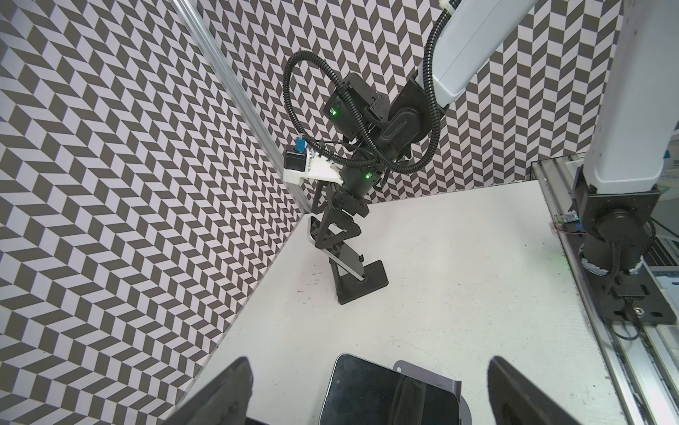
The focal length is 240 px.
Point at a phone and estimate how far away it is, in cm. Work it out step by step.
Location: (373, 396)
Opposite edges: (328, 389), (441, 389)
Size in pixels = 441 − 328 = 113 px
Real size ≈ 12.7 cm
Depth = focal length × real size / size in pixels = 240 × 12.7 / 113 = 27.0 cm
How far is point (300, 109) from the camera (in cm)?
68.4
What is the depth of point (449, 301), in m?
0.43
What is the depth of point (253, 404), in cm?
42.3
